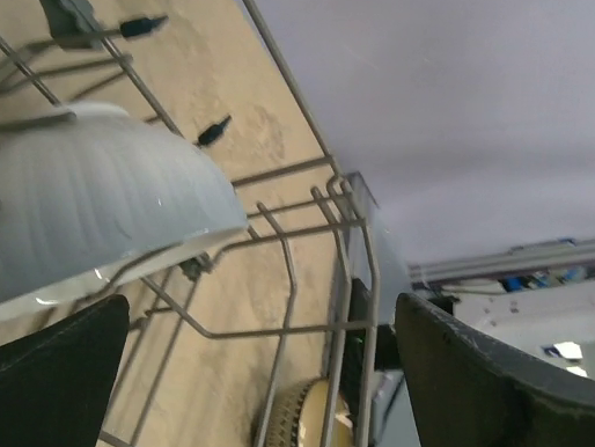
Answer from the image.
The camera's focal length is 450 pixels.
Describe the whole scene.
A metal wire rack stands on a light brown surface with a white bowl resting in it. Dark gripper fingers show at the lower corners, and a plain pale grey area fills much of the upper right. Some blurry items are visible in the background on the right.

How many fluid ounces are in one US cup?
There are 8 US fluid ounces in one US cup.

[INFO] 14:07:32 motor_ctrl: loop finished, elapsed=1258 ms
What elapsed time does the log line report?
1258 ms

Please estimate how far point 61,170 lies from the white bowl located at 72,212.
16 millimeters

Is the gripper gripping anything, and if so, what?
No, it doesn't appear to be.

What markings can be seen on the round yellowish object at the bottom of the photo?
It has small dark marks along its curved side.

